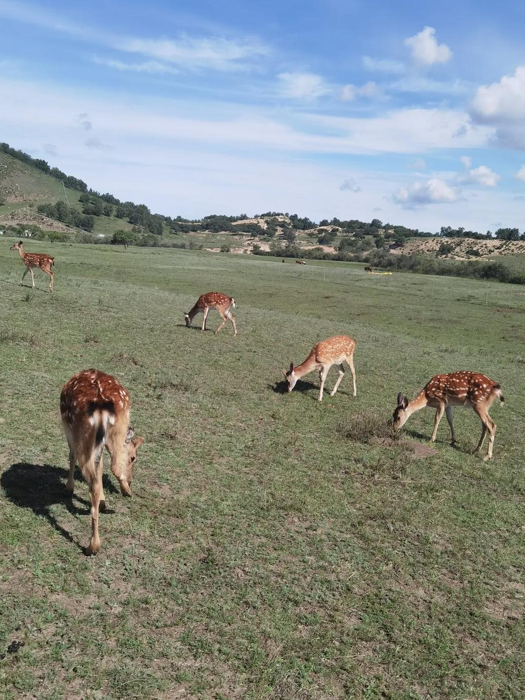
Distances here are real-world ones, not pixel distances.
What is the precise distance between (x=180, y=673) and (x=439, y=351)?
70.2ft

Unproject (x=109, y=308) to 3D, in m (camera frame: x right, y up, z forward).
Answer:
(-7.22, 1.99, 25.33)

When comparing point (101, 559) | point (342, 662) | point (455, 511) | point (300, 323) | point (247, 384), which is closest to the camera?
point (342, 662)

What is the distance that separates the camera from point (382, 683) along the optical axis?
5.42 metres

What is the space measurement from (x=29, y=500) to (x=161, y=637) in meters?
3.26

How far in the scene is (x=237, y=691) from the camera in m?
5.18

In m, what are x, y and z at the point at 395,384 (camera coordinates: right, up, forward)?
(4.48, -1.16, 17.63)

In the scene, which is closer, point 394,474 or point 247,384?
point 394,474

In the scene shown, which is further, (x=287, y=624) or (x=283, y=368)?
(x=283, y=368)

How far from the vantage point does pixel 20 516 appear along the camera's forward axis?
294 inches

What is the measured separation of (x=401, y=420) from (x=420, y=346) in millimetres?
13764

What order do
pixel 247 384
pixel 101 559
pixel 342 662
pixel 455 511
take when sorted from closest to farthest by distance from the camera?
pixel 342 662
pixel 101 559
pixel 455 511
pixel 247 384

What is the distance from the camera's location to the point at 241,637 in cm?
584

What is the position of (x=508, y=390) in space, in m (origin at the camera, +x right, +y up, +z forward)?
(8.57, -1.42, 18.17)

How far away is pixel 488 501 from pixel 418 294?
43560 mm

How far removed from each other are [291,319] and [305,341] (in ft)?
21.8

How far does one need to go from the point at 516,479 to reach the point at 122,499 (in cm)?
775

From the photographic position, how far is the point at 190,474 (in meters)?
9.60

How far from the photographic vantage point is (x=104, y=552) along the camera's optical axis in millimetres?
7022

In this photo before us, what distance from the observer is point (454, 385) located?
12.1 m

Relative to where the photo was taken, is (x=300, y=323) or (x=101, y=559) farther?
(x=300, y=323)

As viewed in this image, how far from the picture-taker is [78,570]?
659 centimetres

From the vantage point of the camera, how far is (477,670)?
18.7 ft
